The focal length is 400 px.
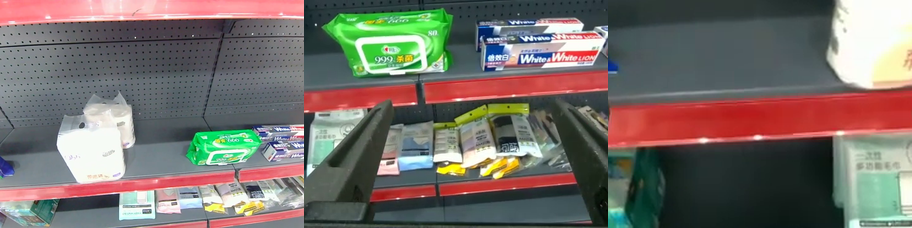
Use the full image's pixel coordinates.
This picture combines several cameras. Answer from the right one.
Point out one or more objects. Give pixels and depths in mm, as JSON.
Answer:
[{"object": "pale green pack", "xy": [900, 211], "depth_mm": 664}]

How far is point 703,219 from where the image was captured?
0.69 meters

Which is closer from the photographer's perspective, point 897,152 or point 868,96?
point 868,96

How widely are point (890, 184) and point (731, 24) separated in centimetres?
39.9

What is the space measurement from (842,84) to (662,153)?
501 mm

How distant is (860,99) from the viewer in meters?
0.37

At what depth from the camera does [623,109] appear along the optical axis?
1.131ft

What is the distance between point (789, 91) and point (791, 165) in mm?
431

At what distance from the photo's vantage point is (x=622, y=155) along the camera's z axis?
0.56 metres

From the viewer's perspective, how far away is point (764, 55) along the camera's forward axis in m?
0.40

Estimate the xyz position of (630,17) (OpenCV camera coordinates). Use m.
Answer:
(-0.152, -0.111, 0.454)

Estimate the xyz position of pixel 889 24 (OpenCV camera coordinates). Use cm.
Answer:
(10.1, -7.0, 32.7)

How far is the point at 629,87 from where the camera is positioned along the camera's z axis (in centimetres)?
36.0

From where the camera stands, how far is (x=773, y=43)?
1.366 feet

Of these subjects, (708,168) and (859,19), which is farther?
(708,168)

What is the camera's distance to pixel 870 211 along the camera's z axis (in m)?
0.66

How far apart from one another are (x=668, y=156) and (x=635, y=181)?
0.735 feet

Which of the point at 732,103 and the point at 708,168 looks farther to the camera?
the point at 708,168
